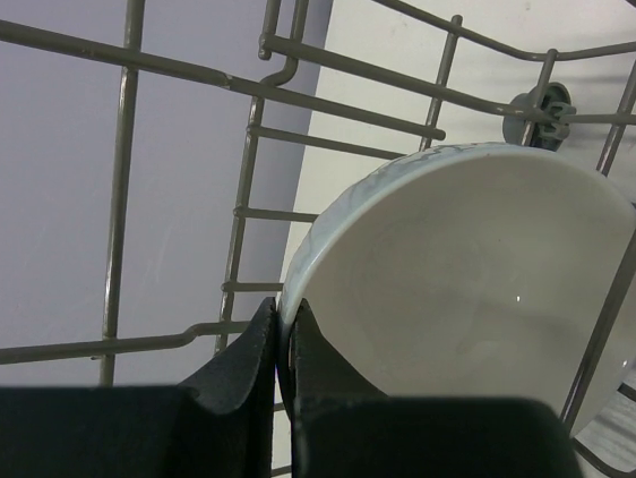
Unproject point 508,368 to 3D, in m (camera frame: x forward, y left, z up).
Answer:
(0.173, -0.075, -0.051)

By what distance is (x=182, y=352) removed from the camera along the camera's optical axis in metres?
0.503

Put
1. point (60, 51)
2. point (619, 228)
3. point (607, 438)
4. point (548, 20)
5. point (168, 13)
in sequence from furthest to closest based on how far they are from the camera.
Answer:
point (168, 13) → point (548, 20) → point (607, 438) → point (619, 228) → point (60, 51)

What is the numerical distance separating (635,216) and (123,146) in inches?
5.76

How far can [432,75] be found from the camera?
11.92 inches

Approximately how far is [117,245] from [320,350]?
0.070 meters

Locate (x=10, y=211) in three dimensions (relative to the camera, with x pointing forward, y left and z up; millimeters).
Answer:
(387, 275, 25)

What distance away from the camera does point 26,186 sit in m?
0.388

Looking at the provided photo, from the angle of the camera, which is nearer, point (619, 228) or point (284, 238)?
point (619, 228)

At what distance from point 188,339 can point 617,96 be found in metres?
0.206

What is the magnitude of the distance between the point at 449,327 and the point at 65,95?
0.381 meters

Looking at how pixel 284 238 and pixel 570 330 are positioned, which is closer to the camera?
pixel 570 330

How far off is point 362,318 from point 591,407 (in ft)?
0.276

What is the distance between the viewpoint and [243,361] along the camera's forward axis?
0.289ft

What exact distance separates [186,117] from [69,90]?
0.103 metres

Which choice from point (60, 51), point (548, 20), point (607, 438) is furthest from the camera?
point (548, 20)

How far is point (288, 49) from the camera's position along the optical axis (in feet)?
0.458

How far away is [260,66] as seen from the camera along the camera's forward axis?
460 millimetres

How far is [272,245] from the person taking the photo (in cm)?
51.8

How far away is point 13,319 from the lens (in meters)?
0.410

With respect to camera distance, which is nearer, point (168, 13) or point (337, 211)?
point (337, 211)

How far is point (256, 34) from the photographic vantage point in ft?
1.472

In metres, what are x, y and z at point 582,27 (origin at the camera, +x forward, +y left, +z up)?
(0.217, -0.127, 0.102)
